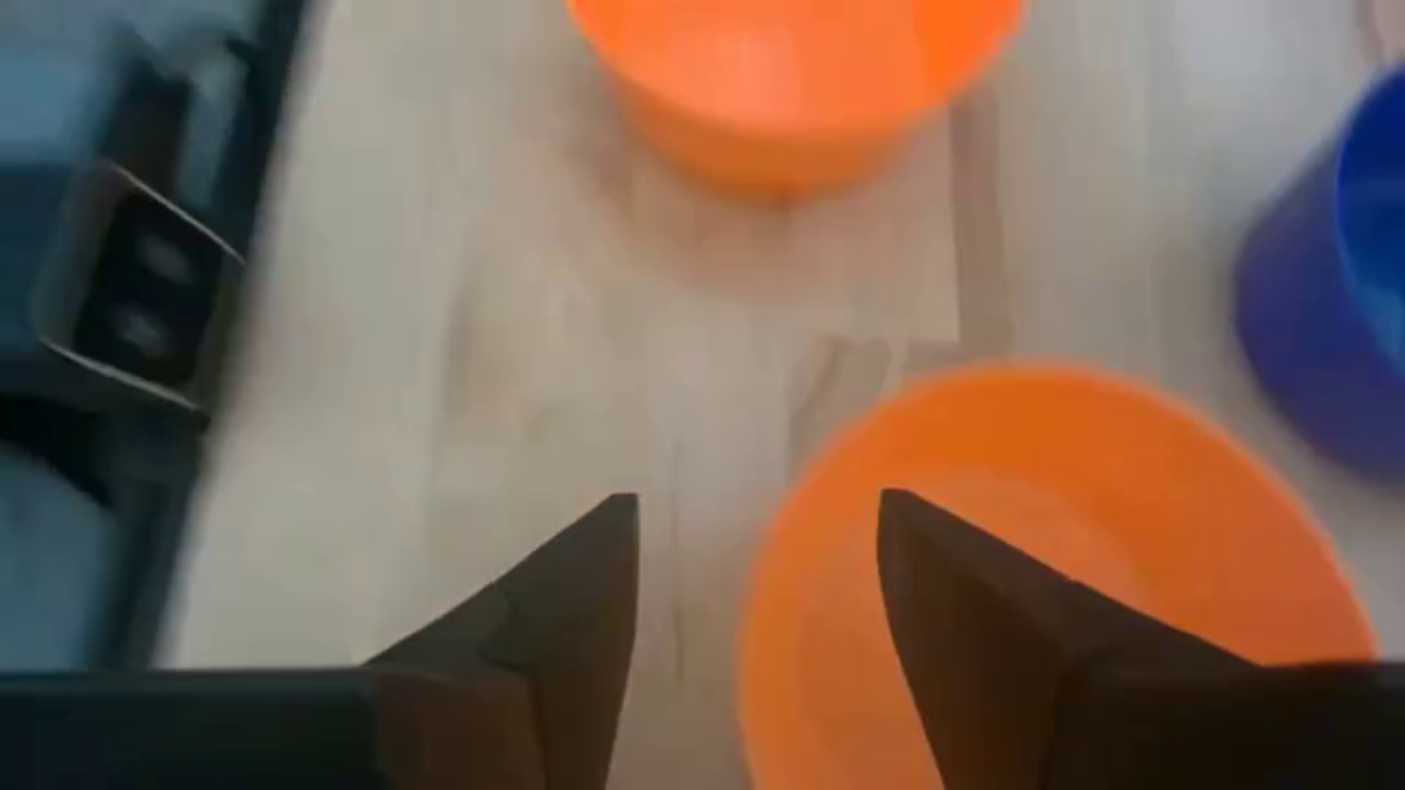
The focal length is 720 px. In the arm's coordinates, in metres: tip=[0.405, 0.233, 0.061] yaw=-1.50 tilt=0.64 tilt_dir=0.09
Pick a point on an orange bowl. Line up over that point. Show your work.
Orange bowl: pixel (1098, 494)
Going straight down, the gripper lands at: (741, 553)
Error right in the picture ≈ 0.084 m
Error up in the picture ≈ 0.013 m
Picture right, in the arm's axes = (cos(yaw), sin(yaw)) = (cos(-1.50), sin(-1.50)) = (0.071, -0.997)
Picture up, in the arm's axes = (-sin(yaw), cos(yaw)) = (0.997, 0.071)
Move = error right × picture right + error up × picture up = 0.084 × (0.071, -0.997) + 0.013 × (0.997, 0.071) = (0.019, -0.083) m
Target = tip + move = (0.405, 0.233) + (0.019, -0.083) = (0.424, 0.150) m
Distance to move = √(0.019² + (-0.083)²) = 0.085 m
Lined up to begin with (within 0.02 m)? 0.085 ≥ 0.02, so no
